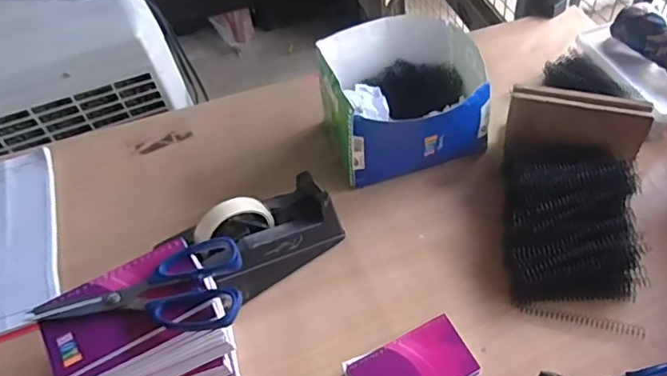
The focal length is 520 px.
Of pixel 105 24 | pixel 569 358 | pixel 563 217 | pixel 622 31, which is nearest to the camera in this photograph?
pixel 569 358

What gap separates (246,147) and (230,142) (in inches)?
1.11

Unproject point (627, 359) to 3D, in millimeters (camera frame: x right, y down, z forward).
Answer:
(347, 205, 559)

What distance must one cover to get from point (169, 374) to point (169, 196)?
377mm

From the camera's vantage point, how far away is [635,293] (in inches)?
23.49

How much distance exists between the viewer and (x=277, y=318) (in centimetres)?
67.1

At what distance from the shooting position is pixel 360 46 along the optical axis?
2.682 feet

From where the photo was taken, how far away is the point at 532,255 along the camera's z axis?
63.0 centimetres

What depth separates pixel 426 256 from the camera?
2.252 ft

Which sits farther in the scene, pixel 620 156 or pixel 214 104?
pixel 214 104

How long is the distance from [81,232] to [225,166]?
0.694ft

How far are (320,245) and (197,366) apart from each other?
0.708 feet

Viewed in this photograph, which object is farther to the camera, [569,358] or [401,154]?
[401,154]

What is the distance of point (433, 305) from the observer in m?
0.64

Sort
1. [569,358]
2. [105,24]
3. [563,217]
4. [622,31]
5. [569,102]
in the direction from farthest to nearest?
[105,24] > [622,31] > [569,102] > [563,217] > [569,358]

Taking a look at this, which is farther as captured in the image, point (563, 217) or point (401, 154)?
point (401, 154)

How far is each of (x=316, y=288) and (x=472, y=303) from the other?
7.96 inches

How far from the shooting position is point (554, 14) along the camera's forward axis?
3.337 feet

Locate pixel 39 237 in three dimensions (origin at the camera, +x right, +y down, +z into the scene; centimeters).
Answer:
(-38.1, 6.8, 79.7)

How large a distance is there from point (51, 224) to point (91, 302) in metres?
0.34

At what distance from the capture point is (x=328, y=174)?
2.707ft

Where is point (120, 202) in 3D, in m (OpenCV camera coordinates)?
(-0.299, 0.022, 0.844)

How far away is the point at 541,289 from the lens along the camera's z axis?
2.039 feet
